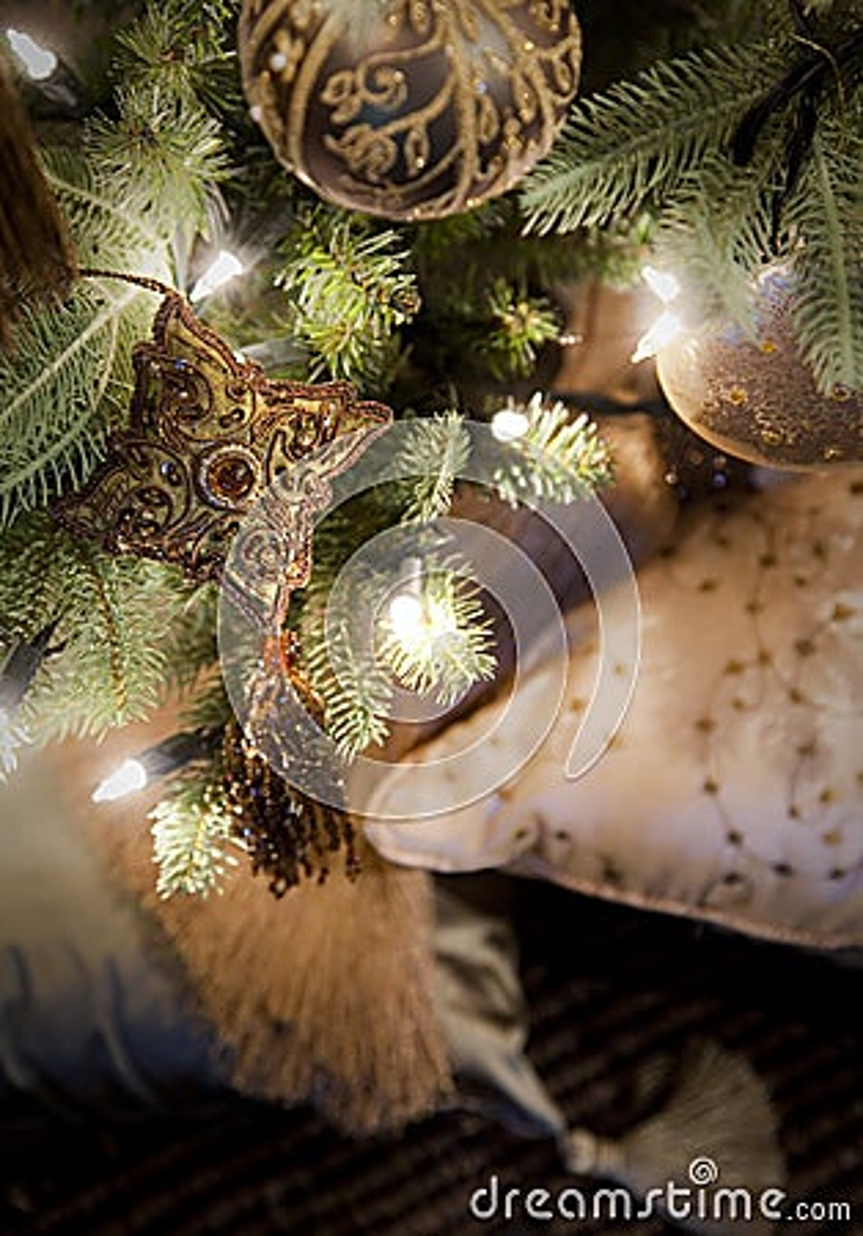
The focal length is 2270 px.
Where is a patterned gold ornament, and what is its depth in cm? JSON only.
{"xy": [215, 451], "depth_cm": 65.7}
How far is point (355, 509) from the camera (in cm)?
72.5
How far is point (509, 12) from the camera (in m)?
0.589
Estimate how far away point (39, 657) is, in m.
0.692
